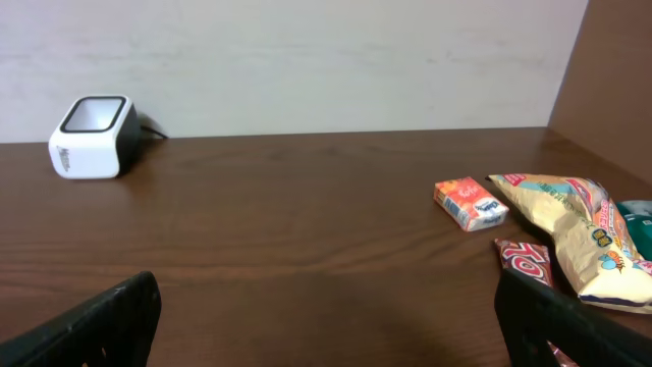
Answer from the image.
In the left-right direction, the yellow snack bag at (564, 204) is displaced from the claw by 10.1 inches right.
The distance separating the packet at (467, 202) from the fingertips is 13.8 inches.
Along the gripper's pointing direction, the yellow snack bag lies ahead of the fingertips by 9.4 inches.
